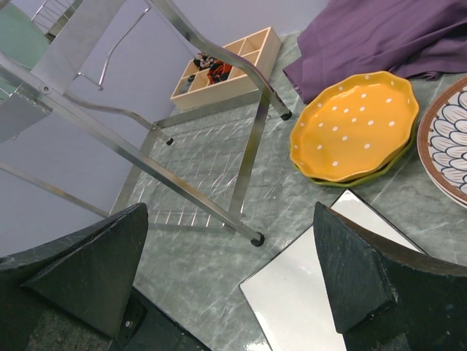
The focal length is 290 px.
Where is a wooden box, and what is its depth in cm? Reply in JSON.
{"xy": [260, 47], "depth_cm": 73.7}
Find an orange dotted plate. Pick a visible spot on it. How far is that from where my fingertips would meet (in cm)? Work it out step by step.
Where the fingertips would meet: at (228, 209), depth ≈ 14.9 cm
Orange dotted plate: at (354, 128), depth ≈ 43.5 cm
Ahead = object depth - fingertip depth = 43.5 - 14.9 = 28.6 cm
Right of the fingertips ≈ 18.1 cm
Down from the fingertips ≈ -8.8 cm
Distance = √(ahead² + right² + down²) = √(28.6² + 18.1² + (-8.8)²) = 35.0 cm
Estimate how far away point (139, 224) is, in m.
0.137
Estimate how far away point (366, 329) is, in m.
0.085
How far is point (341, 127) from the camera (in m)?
0.453
